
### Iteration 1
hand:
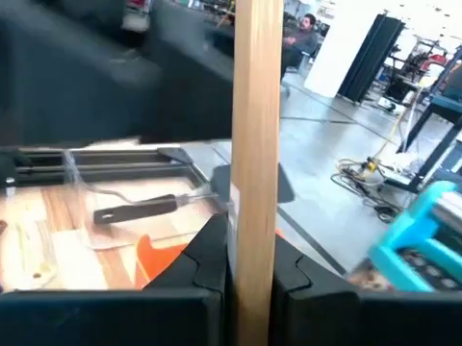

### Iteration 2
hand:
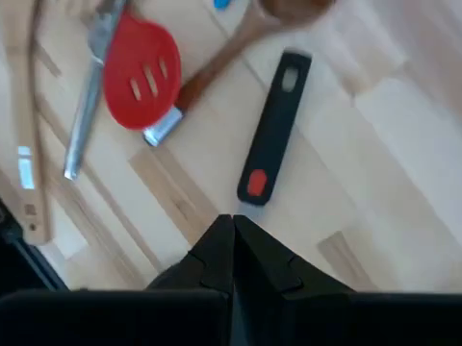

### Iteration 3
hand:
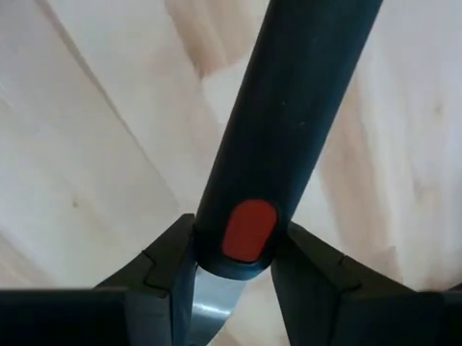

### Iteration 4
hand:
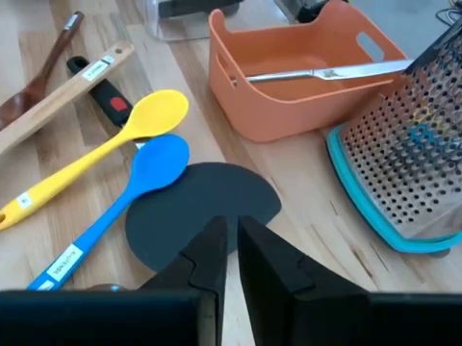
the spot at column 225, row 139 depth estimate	0.3 meters
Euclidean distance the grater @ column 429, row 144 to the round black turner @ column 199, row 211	0.2 meters
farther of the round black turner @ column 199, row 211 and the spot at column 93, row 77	The spot at column 93, row 77
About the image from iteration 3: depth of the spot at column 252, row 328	0.3 meters
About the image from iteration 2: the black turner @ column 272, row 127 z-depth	0.2 meters
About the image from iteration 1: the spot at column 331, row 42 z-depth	5.4 meters
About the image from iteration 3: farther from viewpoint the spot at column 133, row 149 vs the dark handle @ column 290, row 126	The spot at column 133, row 149
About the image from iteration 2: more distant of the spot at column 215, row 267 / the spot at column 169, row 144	The spot at column 169, row 144
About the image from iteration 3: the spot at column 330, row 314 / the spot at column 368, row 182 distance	0.2 meters
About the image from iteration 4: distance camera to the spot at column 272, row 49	0.4 meters
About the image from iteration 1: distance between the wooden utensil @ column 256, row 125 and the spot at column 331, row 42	5.9 meters
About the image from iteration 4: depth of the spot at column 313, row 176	0.3 meters
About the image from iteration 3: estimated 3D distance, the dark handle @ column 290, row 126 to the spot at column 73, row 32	0.1 meters
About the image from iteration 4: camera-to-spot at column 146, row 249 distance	0.2 meters
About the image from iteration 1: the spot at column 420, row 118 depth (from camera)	3.4 meters
